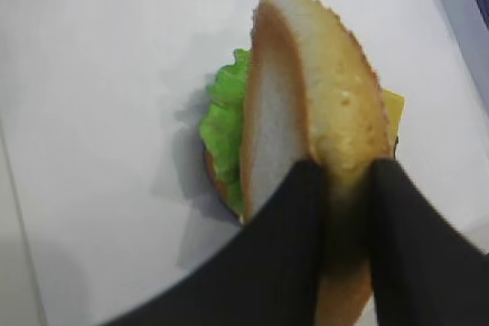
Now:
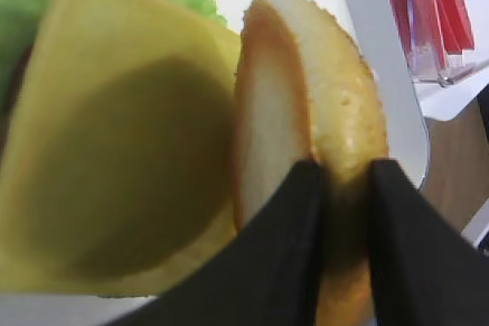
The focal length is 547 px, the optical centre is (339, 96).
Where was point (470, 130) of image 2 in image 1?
out of view
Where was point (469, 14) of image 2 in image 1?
out of view
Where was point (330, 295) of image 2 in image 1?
moved
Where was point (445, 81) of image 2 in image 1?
out of view
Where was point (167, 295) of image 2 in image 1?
on the gripper
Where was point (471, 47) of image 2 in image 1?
out of view
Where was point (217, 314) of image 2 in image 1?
on the gripper
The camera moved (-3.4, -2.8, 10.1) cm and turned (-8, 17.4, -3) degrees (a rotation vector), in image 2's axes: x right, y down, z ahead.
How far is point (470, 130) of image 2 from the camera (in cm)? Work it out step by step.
Same point in image 1: out of view, so can't triangulate
Estimated depth ≈ 206.4 cm
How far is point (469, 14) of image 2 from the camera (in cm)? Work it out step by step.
Same point in image 1: out of view, so can't triangulate
Estimated depth ≈ 43.1 cm
